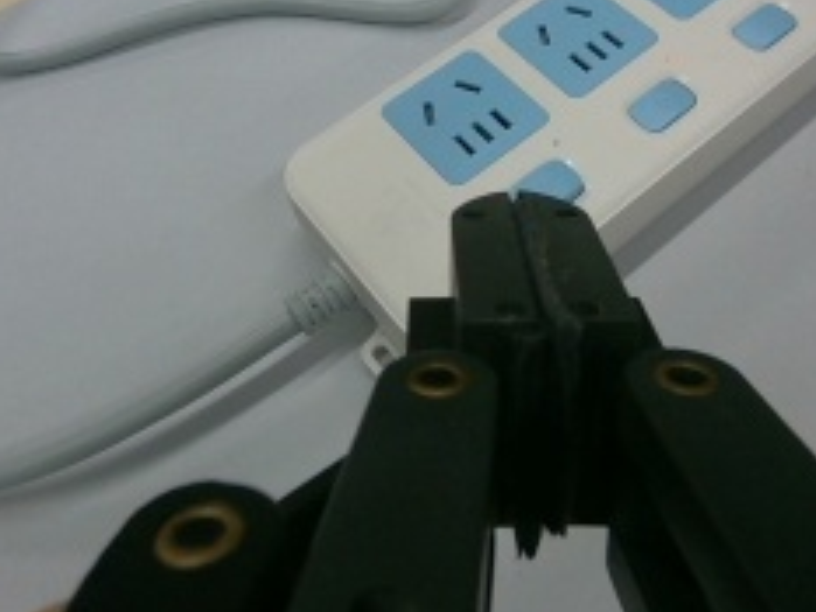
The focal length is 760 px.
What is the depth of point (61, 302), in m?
0.219
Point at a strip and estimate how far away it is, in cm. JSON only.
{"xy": [586, 99], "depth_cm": 20.7}
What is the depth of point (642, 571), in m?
0.071
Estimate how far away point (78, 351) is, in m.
0.211
